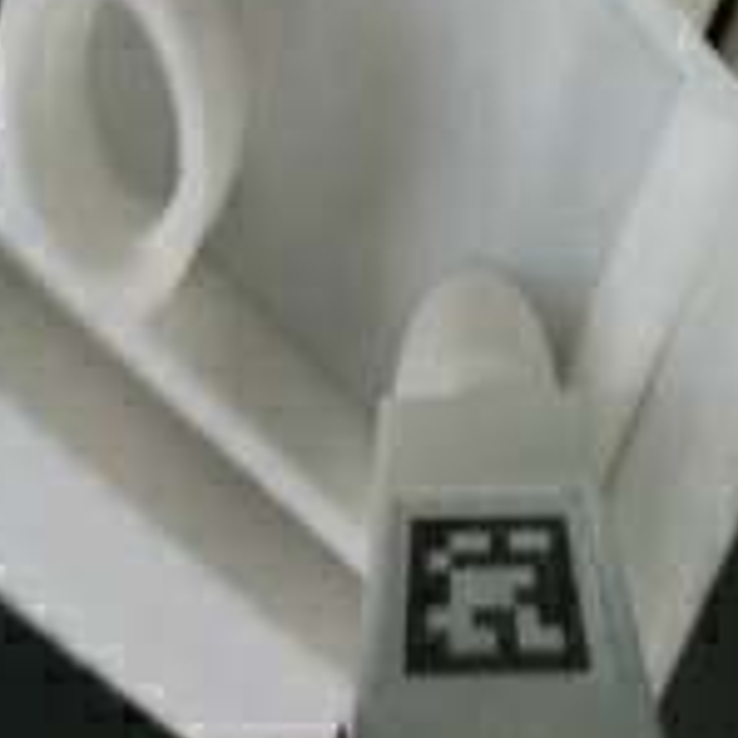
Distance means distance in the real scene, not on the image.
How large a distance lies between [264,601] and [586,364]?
6.4cm

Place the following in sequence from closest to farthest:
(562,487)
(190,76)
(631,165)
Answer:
1. (562,487)
2. (190,76)
3. (631,165)

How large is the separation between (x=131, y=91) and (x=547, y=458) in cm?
9.2

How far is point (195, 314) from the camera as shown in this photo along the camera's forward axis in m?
0.145

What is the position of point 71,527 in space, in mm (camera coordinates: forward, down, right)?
(138, 15, -50)

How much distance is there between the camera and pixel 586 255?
148 mm

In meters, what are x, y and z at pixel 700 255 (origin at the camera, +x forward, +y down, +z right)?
(0.120, -0.010, 0.052)

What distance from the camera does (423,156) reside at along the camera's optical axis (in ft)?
0.482

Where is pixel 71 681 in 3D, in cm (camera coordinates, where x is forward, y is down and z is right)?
(18.1, 3.9, -6.5)

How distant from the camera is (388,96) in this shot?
5.72 inches

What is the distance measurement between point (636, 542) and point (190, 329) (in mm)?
80

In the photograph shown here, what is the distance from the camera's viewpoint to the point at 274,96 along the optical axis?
0.148 m

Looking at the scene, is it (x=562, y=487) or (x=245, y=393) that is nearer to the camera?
(x=562, y=487)

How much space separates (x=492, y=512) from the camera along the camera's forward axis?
0.090 metres

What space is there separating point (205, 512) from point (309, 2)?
5.5 cm

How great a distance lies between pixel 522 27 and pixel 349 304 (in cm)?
4.4

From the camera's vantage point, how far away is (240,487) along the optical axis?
0.150m

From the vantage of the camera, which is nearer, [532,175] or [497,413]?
[497,413]

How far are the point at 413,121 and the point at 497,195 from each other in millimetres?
18

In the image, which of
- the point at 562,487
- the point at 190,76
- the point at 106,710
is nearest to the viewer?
the point at 562,487

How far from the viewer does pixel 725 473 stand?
0.411 feet

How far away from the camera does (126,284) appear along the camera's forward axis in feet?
0.431
